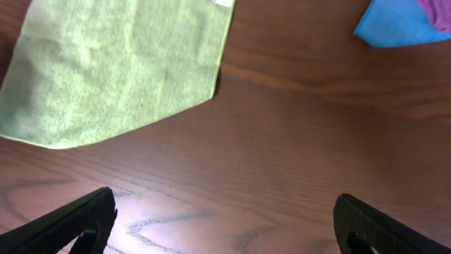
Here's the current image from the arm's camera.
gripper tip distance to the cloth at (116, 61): 12.0 in
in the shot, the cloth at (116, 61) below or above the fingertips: above
